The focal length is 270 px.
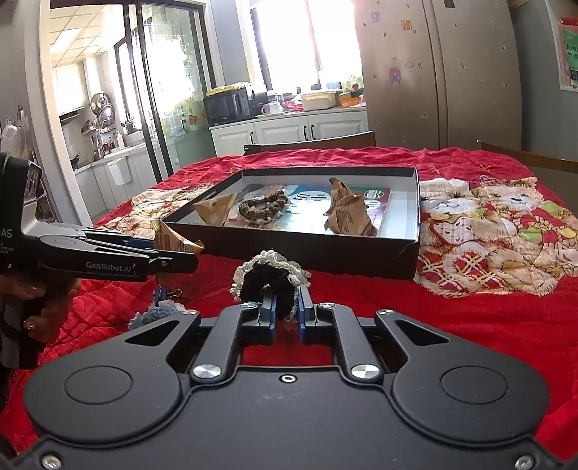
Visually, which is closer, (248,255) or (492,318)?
(492,318)

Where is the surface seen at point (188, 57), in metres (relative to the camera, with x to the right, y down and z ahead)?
(-0.893, -1.531, 1.954)

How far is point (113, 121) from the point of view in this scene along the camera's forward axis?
3.13m

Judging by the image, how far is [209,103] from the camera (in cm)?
207.5

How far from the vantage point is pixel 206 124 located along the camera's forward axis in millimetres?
2226

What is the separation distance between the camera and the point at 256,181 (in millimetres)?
496

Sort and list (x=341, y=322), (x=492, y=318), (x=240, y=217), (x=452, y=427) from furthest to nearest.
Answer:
(x=240, y=217) → (x=492, y=318) → (x=341, y=322) → (x=452, y=427)

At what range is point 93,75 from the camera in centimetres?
267.3

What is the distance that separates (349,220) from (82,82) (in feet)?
14.43

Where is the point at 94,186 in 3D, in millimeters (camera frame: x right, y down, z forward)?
(-2658, -575, 2983)

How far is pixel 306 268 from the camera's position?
0.26 m

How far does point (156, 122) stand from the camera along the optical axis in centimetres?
174.4

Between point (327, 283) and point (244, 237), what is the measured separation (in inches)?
3.94

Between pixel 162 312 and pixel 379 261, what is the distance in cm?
19.4

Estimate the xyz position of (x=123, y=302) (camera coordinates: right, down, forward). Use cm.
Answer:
(-18.3, 8.3, 25.2)

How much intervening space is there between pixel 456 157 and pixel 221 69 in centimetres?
240.1

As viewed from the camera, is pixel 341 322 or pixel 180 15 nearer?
pixel 341 322

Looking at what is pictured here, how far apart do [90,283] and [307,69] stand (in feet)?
7.55

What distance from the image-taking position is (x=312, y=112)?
177.0 centimetres

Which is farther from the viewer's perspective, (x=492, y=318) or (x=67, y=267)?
(x=492, y=318)

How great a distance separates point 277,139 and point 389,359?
2022mm

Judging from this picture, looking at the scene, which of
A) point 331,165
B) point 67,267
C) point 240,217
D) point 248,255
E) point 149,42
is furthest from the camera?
point 149,42

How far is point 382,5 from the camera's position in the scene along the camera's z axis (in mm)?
955
